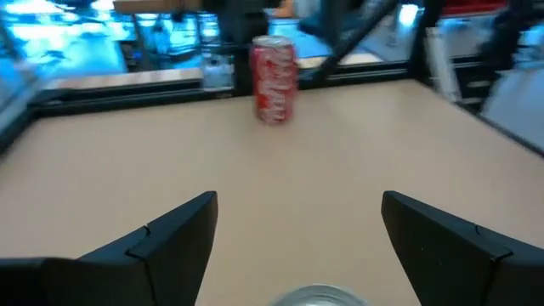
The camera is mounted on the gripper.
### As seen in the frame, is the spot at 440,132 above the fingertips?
Yes.

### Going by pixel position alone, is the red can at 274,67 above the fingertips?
Yes.

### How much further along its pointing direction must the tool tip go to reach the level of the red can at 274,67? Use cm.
The red can at 274,67 is 32.1 cm ahead.

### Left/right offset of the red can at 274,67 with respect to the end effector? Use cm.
1.1 cm to the left, roughly.

